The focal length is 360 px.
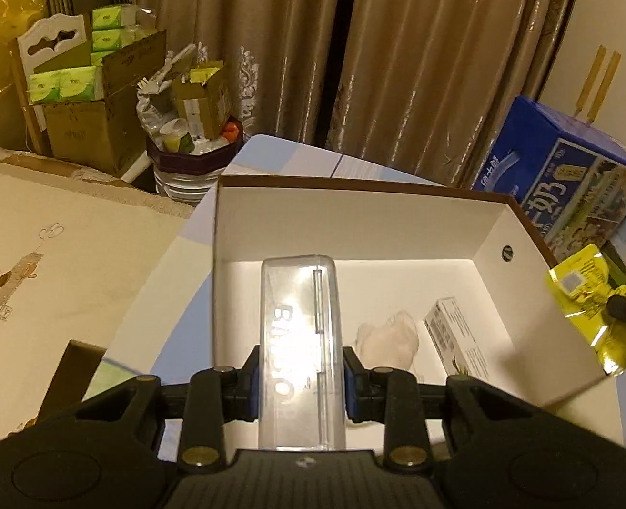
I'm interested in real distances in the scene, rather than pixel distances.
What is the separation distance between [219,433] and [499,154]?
0.464 meters

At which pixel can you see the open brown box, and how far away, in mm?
[362, 186], 347 mm

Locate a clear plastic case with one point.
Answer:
(300, 308)

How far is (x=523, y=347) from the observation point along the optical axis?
0.358m

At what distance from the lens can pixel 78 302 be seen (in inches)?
24.26

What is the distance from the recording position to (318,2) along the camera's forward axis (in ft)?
3.589

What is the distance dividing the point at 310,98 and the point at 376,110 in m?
0.277

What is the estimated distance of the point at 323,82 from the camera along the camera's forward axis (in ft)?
4.451

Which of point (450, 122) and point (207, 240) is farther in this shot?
point (450, 122)

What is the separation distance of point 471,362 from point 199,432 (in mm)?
308

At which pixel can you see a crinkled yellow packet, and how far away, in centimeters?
(589, 294), 22.4 centimeters

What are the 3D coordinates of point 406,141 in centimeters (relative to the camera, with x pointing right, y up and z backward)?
(39.8, 48.5, -143.2)

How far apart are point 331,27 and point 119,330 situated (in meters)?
1.299

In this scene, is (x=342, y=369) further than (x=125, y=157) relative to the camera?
No

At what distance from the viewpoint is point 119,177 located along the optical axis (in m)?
0.974

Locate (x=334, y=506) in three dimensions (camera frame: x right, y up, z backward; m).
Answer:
(0.004, -0.040, -0.047)

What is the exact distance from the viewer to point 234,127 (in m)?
1.057

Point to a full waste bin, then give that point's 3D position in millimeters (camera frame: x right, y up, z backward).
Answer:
(189, 142), at (-345, 318, -928)

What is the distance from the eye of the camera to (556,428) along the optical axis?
0.058 metres

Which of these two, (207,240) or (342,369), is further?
(207,240)

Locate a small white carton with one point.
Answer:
[461,343]

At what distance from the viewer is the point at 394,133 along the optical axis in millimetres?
1429
